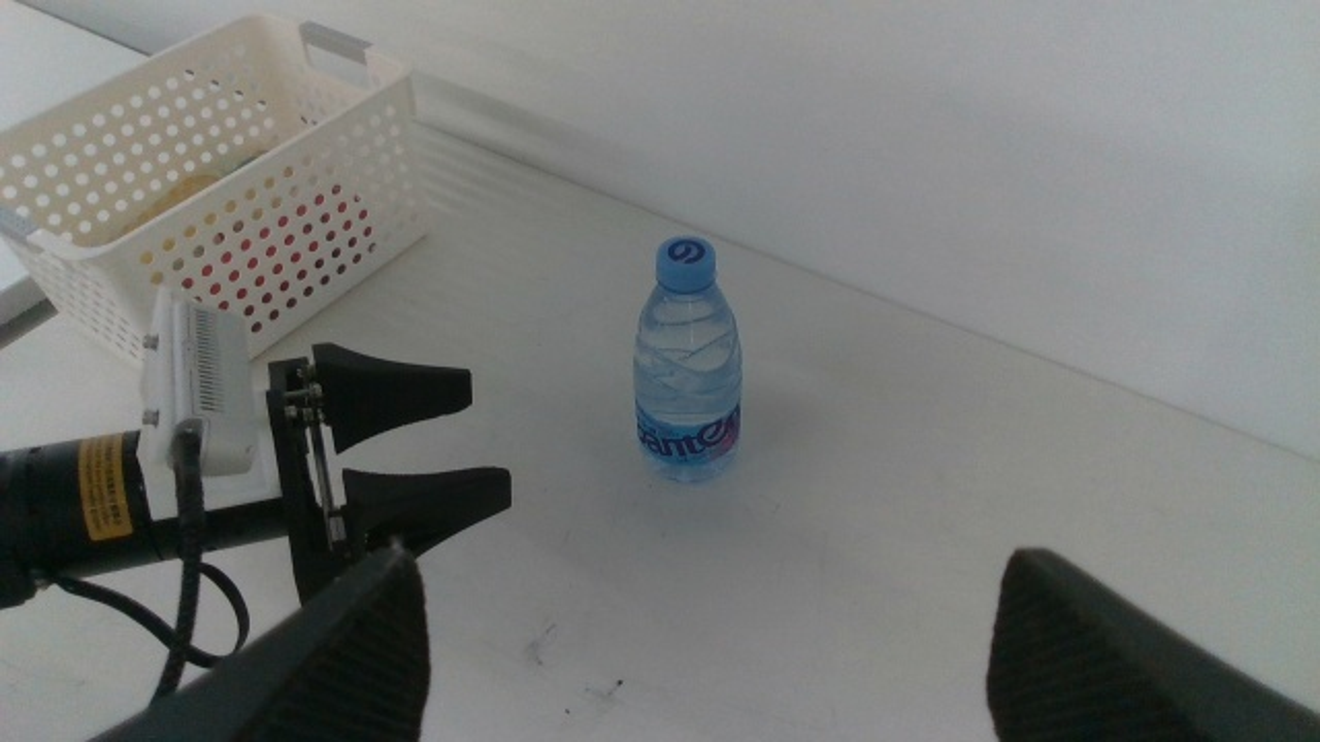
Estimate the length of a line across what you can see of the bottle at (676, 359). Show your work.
Physical size ≈ 6.1 cm
Endpoints: (634, 359), (741, 359)
Size in the image = 741 − 634 = 107 px
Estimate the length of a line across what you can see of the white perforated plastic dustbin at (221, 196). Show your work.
Physical size ≈ 26.8 cm
Endpoints: (42, 286), (411, 102)
Size in the image = √((411 − 42)² + (286 − 102)²) = 412 px
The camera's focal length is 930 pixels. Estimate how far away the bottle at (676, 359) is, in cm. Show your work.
Distance from the camera = focal length × physical size / size in the image = 930 × 6.1 / 107 = 53.0 cm
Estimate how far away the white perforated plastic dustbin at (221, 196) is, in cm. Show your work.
Distance from the camera = focal length × physical size / size in the image = 930 × 26.8 / 412 = 60.5 cm
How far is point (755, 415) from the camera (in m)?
0.635
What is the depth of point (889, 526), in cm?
57.1
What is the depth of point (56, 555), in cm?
35.3
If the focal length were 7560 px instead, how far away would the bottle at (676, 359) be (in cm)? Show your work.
Distance from the camera = focal length × physical size / size in the image = 7560 × 6.1 / 107 = 431.0 cm
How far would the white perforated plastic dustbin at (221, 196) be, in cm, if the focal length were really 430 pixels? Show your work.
Distance from the camera = focal length × physical size / size in the image = 430 × 26.8 / 412 = 28.0 cm
